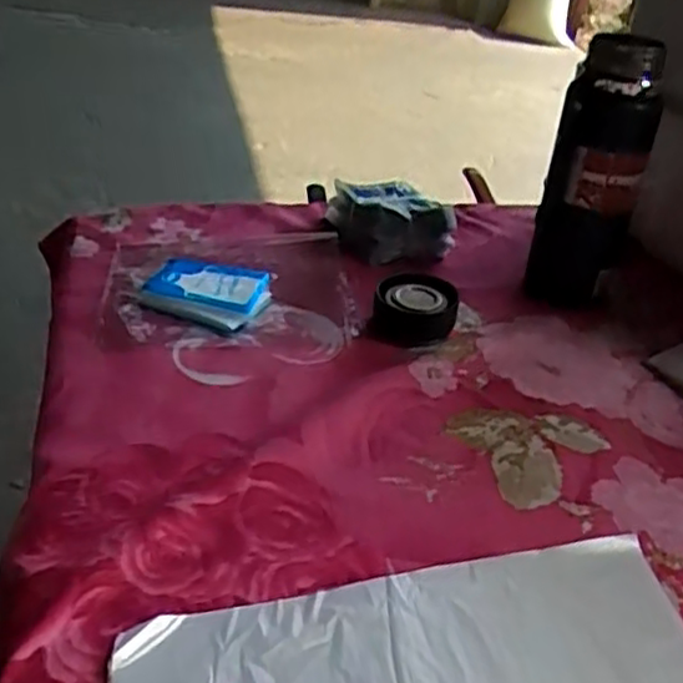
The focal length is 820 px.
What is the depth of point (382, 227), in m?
0.758
